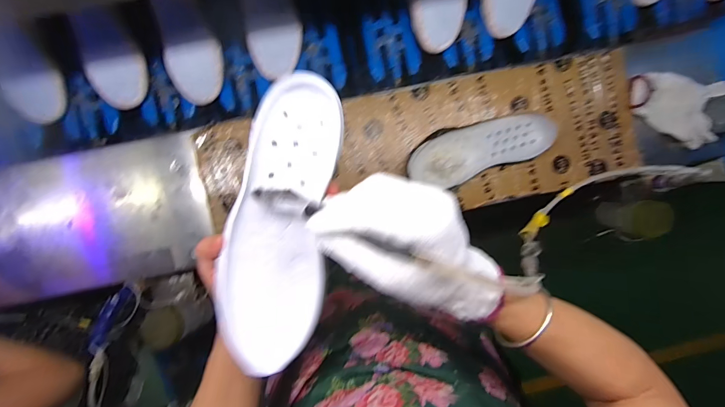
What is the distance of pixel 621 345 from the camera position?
0.313 metres

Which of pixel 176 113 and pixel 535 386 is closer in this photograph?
pixel 535 386

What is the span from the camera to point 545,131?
23.50 inches

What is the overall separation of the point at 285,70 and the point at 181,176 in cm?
27.9

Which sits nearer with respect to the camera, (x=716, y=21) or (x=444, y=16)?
(x=444, y=16)

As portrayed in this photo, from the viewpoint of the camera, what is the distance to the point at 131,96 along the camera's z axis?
624mm

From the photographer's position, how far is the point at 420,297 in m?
0.258

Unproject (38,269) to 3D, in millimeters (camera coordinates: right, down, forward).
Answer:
(-613, 125, 663)

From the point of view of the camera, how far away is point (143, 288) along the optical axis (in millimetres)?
622

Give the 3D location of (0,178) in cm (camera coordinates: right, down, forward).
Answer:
(-66.8, -4.6, 64.7)

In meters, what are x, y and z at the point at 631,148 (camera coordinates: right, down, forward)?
(0.496, -0.101, 0.647)

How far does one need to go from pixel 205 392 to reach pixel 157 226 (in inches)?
14.74

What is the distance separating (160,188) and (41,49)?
0.955 ft

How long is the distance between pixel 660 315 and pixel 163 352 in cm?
170.1

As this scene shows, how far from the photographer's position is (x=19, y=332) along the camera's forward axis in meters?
0.714

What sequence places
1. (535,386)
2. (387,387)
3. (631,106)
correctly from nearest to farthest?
1. (387,387)
2. (535,386)
3. (631,106)

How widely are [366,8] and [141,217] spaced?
0.551m

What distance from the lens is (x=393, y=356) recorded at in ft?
1.225

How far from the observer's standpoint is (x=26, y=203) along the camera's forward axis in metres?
0.648

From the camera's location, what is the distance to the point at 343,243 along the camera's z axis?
10.20 inches

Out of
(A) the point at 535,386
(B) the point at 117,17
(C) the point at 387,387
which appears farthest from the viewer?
(B) the point at 117,17

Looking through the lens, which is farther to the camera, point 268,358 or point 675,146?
point 675,146

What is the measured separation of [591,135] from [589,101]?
62mm
